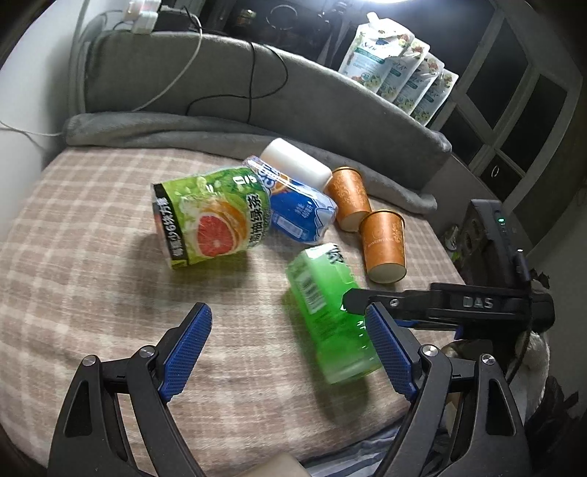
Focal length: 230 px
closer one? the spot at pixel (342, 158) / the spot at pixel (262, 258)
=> The spot at pixel (262, 258)
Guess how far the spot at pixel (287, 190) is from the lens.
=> Roughly 247mm
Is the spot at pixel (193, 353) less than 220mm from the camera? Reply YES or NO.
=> YES
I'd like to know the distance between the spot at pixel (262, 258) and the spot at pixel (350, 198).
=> Roughly 157mm
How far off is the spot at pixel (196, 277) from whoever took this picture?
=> Roughly 200mm
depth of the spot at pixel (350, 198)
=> Roughly 314mm
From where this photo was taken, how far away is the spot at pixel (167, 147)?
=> Roughly 309mm
